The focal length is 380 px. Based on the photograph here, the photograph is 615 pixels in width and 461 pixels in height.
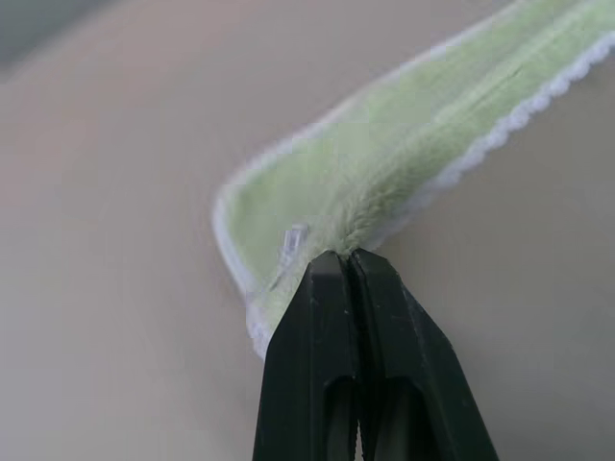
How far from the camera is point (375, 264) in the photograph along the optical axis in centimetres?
8.2

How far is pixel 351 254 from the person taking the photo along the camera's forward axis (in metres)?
0.091

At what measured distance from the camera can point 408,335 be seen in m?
0.064

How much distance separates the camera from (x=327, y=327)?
0.065 metres

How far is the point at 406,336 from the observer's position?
0.064 meters

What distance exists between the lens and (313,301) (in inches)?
2.76

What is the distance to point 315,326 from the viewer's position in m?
0.065
